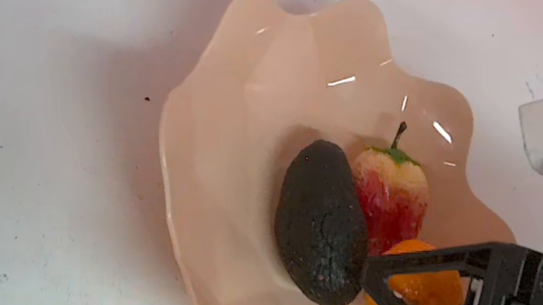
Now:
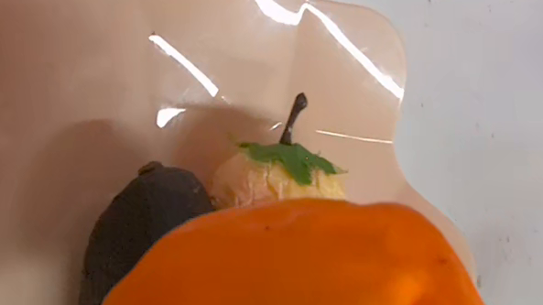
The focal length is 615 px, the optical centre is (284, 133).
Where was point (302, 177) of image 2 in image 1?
[398, 163]
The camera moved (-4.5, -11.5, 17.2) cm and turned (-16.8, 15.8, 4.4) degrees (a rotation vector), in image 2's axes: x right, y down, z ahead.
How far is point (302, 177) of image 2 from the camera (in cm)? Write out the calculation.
Match in image 1: (398, 163)
Lens distortion: small
With the camera's turn undone = (398, 163) rotated by (16.8, -15.8, -4.4) degrees = (222, -23)
Parallax in y = -23 - 177 = -200 px
Pixels from centre = -23 - 133 = -156 px
Depth = (focal length · move down - pixels from centre · move ahead) / parallax = (615 · (-11.5) - (-156) · 17.2) / (-200) = (-7072.5 - (-2683.2)) / (-200) = -4389.3 / (-200) = 21.9 cm
